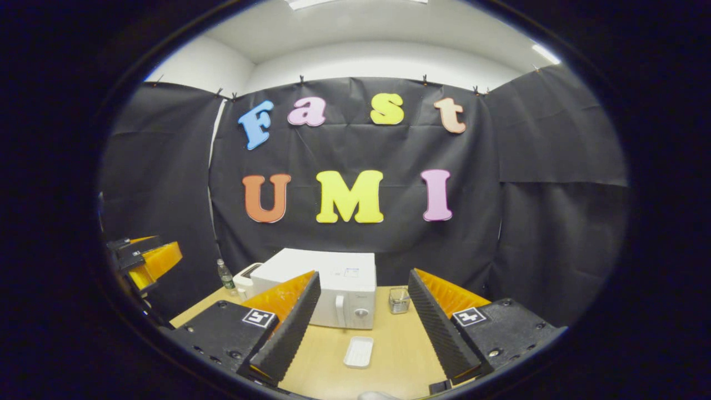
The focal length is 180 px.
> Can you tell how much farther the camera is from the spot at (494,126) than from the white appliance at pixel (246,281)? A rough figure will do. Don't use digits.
Twenty-five centimetres
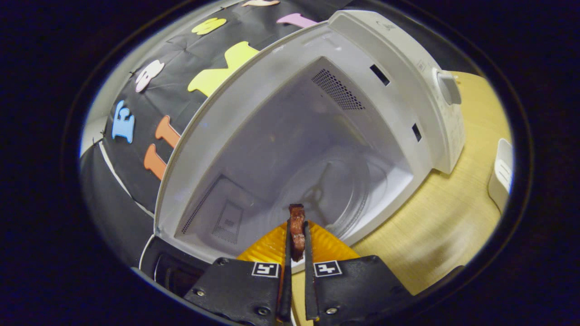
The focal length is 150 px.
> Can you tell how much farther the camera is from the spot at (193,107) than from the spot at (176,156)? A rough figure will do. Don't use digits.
Thirty-six centimetres
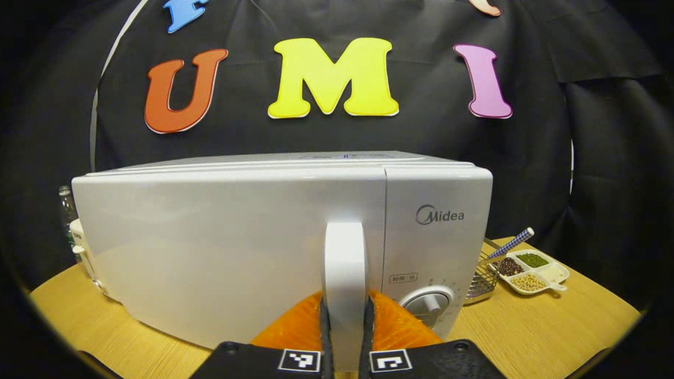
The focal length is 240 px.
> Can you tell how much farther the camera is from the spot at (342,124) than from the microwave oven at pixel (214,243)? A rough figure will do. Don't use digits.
Forty-four centimetres
